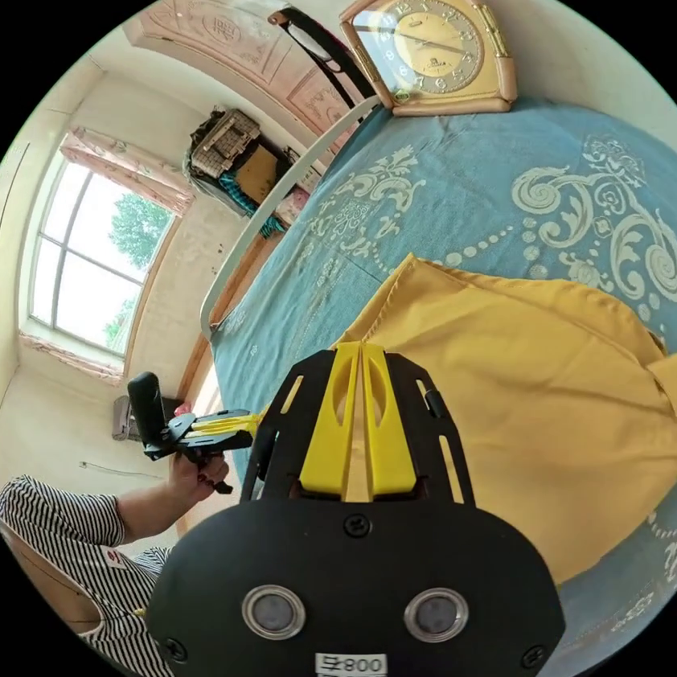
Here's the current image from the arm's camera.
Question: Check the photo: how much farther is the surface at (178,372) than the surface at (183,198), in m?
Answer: ~1.13 m

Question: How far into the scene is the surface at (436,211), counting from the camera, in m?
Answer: ~0.26 m

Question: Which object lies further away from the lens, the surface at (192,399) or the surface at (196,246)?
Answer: the surface at (192,399)

